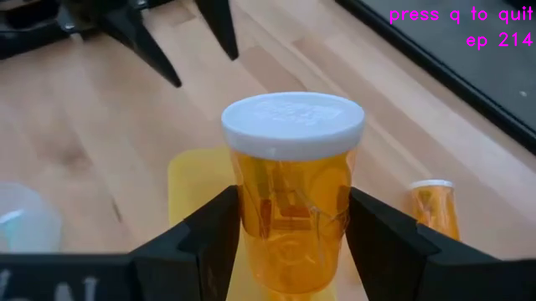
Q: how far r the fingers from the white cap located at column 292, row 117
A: 1.4 inches
